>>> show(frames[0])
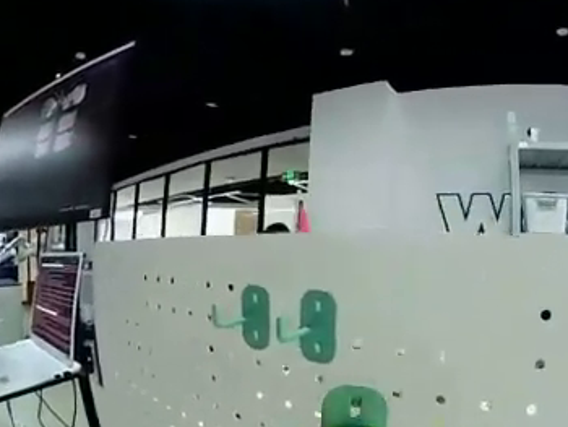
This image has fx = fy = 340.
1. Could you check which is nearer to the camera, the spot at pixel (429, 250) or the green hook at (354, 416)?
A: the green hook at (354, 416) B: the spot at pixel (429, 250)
A
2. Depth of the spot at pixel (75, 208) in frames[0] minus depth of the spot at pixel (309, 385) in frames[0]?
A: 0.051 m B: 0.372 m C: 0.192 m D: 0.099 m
B
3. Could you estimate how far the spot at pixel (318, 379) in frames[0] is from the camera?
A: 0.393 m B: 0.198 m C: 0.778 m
B
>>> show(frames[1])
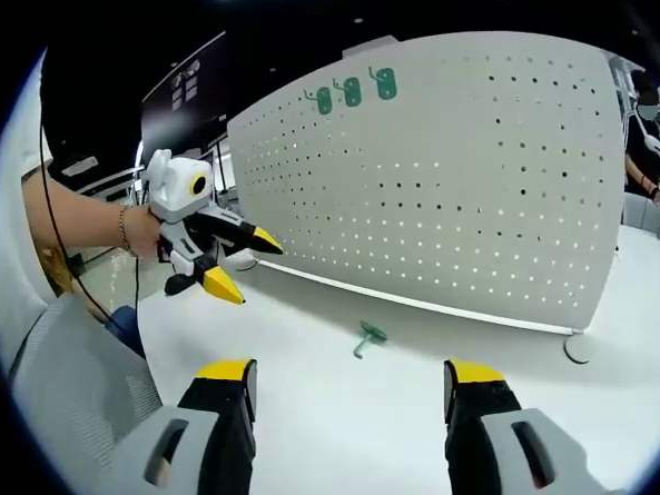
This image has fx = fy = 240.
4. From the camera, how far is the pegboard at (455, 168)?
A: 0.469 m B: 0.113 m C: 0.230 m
C
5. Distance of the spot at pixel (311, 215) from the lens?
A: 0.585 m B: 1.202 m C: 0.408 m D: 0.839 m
C
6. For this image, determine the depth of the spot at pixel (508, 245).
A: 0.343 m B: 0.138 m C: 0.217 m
C
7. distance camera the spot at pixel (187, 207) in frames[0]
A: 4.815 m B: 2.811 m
A
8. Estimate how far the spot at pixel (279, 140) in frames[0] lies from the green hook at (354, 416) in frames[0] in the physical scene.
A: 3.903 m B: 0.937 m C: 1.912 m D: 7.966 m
A
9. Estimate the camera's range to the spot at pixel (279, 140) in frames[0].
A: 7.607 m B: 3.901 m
B
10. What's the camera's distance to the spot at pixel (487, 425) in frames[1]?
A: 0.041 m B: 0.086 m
A
